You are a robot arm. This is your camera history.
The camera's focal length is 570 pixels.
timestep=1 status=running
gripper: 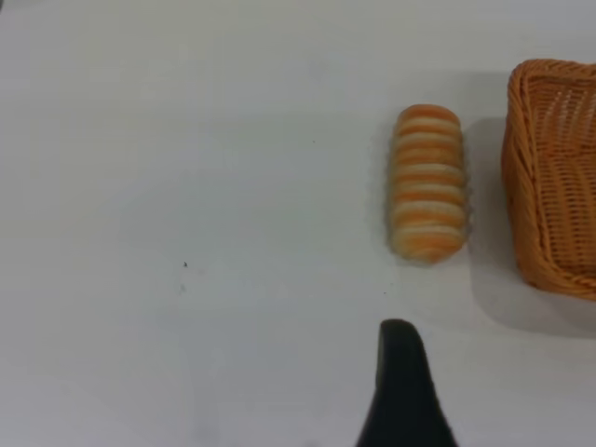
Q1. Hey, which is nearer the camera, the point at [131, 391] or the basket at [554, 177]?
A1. point at [131, 391]

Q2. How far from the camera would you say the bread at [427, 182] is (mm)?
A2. 472

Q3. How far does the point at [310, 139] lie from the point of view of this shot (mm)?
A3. 524

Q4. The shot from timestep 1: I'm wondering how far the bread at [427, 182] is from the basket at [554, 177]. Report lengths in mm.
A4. 116

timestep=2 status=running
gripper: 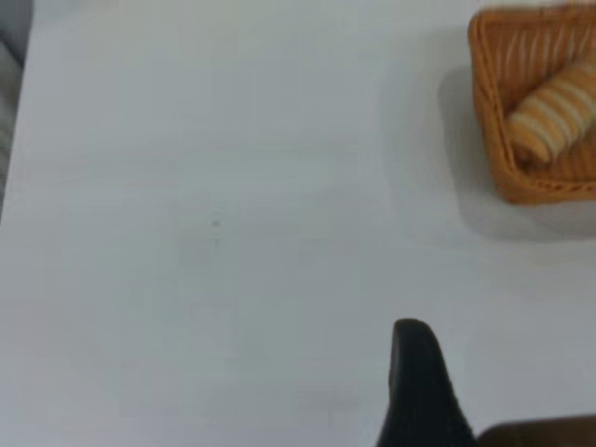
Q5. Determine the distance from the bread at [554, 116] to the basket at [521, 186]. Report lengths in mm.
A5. 102

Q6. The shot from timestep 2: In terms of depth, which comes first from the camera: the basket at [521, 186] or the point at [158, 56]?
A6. basket at [521, 186]

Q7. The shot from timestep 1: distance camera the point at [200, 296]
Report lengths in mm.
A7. 455

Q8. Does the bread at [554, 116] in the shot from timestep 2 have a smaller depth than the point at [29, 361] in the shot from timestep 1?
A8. No

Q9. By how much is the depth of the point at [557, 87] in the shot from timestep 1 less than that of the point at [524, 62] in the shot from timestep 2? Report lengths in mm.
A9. 103

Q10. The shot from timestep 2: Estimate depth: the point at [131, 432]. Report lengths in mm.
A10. 474

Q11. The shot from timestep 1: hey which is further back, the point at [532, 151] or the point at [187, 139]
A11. point at [187, 139]

